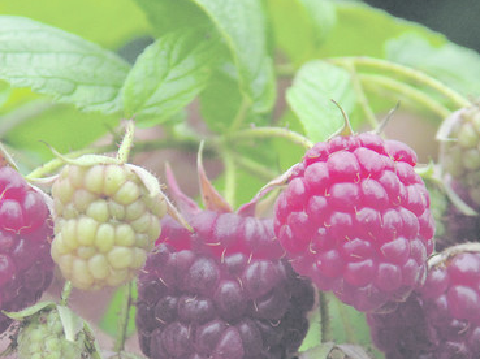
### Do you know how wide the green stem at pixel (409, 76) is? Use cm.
0.2 centimeters

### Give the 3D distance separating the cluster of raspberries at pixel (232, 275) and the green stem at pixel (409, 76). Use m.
0.058 meters

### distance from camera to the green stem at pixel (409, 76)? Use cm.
24.3 centimeters

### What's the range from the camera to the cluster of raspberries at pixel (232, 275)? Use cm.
20.7 centimeters

